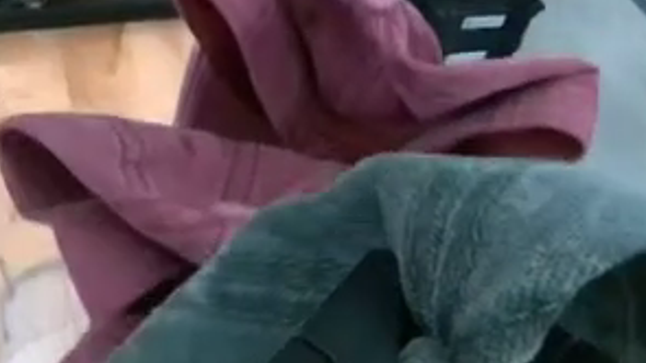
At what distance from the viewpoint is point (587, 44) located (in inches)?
78.31

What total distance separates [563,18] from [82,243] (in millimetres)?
2048

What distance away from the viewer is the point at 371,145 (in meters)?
0.345

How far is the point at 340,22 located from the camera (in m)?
0.310

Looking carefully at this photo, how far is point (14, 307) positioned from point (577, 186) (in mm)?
346

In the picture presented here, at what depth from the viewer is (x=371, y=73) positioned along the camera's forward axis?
32.0 cm

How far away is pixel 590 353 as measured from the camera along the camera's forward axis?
0.071 metres

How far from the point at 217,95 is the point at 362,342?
26.1 cm

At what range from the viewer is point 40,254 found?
15.41 inches

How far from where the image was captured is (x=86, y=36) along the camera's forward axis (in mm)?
504

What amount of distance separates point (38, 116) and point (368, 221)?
14.5 centimetres

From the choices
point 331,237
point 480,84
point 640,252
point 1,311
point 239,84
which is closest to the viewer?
point 640,252

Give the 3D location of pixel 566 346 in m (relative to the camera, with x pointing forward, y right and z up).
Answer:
(0.073, 0.025, -0.017)

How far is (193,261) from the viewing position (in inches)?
8.72

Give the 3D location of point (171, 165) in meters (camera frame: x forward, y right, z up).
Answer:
(0.258, -0.055, 0.006)

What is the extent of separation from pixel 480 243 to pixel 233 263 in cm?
5.2

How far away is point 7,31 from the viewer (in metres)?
0.490

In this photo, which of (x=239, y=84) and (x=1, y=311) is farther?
(x=1, y=311)

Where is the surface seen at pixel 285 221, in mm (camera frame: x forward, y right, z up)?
(122, -6, -7)

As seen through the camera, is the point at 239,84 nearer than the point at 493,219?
No

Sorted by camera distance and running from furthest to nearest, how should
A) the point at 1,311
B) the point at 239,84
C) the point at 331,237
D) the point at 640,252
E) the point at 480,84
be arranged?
1. the point at 1,311
2. the point at 239,84
3. the point at 480,84
4. the point at 331,237
5. the point at 640,252

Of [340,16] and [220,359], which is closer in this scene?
[220,359]
